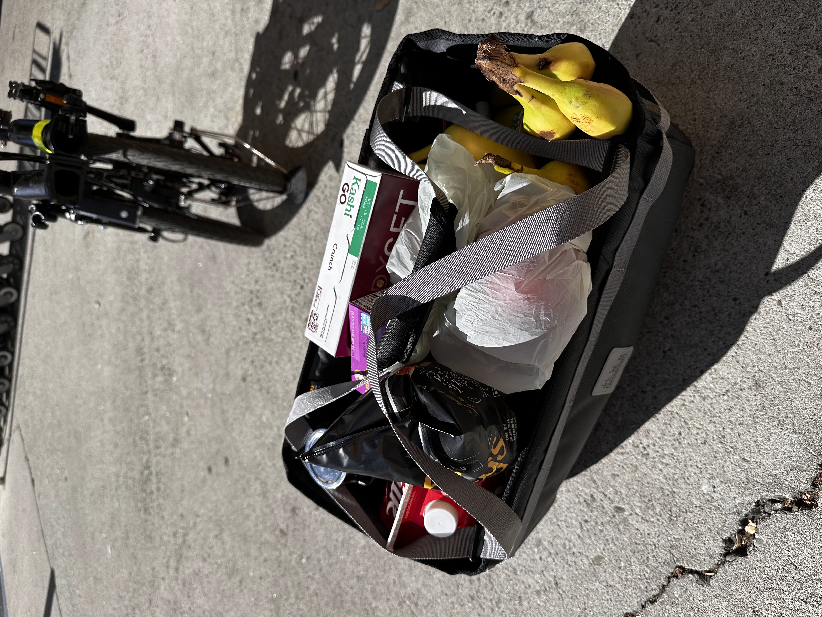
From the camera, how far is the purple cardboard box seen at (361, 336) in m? 0.759
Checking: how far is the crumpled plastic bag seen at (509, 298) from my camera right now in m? 0.627
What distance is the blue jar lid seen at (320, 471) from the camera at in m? 0.767
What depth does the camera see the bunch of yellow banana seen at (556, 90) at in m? 0.613
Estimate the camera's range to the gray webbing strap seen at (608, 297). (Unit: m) 0.668
